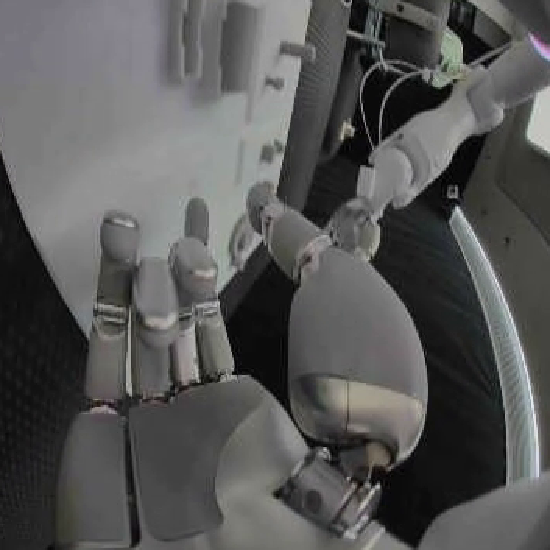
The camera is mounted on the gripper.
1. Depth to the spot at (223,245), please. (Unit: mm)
Approximately 293 millimeters.
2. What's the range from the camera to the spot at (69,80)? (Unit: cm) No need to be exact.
It's about 5 centimeters away.
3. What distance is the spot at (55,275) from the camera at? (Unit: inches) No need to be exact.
About 3 inches.
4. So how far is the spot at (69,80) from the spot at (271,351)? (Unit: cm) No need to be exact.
Best guess: 89 centimeters.
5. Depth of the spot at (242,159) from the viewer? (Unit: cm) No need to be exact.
Estimated at 24 centimeters.
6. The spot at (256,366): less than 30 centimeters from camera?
no
